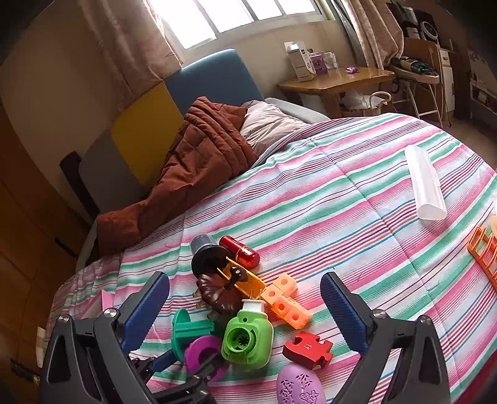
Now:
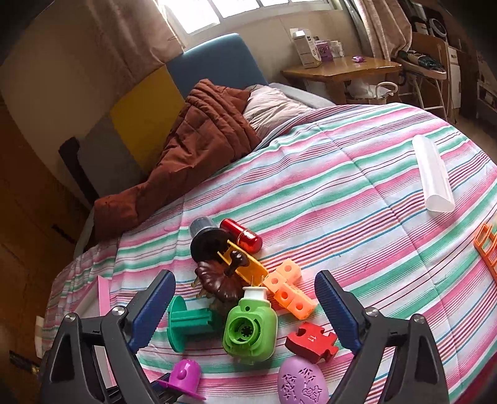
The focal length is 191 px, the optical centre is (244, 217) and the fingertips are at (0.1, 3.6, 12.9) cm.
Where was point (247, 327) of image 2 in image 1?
[244, 337]
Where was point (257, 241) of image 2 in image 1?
[255, 257]
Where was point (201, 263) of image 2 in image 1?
[201, 275]
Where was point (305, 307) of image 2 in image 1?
[301, 318]
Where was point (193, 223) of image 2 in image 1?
[193, 241]
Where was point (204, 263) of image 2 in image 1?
[204, 276]
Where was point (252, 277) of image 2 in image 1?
[251, 291]
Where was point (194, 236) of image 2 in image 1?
[195, 252]
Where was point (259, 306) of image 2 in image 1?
[256, 317]
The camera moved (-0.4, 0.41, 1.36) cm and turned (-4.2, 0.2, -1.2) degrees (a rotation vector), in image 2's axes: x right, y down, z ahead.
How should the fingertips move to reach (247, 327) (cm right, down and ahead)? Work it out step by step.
In image 1: (244, 337)
Lens distortion: too large to triangulate
Depth ≈ 15.9 cm
Right of the camera ≈ 0.2 cm
Down from the camera ≈ 10.4 cm
Offset = (right, down, depth) - fingertips = (0.2, 10.4, 15.9) - (0.1, 3.6, 12.9) = (0.1, 6.8, 3.0) cm
Between the fingers? no
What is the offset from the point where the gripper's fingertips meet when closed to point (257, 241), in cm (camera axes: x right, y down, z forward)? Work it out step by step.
In image 1: (255, 257)
Lens distortion: small
With the camera's turn undone = (255, 257) rotated by (4.2, -0.2, 1.2) degrees = (254, 243)
Disparity in x = 254 - 257 = -3 px, too small to triangulate
Depth ≈ 23.3 cm
Right of the camera = (x - centre x) × depth / focal length = (257 - 244) × 23.3 / 191 = 1.6 cm
Down from the camera = (y - centre y) × depth / focal length = (241 - 217) × 23.3 / 191 = 2.9 cm
Offset = (right, down, depth) - fingertips = (1.6, 2.9, 23.3) - (0.1, 3.6, 12.9) = (1.5, -0.7, 10.4) cm
Between the fingers? no
